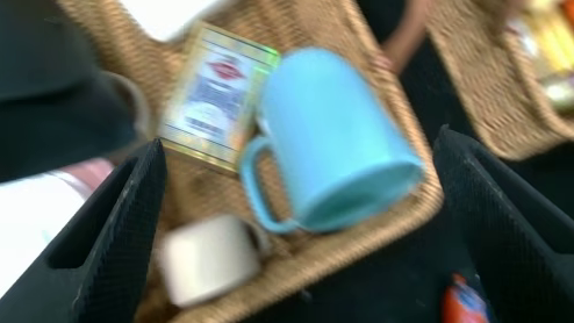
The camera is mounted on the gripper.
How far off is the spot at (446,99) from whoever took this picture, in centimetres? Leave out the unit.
32.5
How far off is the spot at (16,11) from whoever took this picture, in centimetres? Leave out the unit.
18.0
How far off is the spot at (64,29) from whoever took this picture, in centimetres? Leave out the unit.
19.2
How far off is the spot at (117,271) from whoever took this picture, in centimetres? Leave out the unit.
8.1
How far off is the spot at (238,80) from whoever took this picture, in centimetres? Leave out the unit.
26.7
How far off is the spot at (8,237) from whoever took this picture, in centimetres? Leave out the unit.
19.5
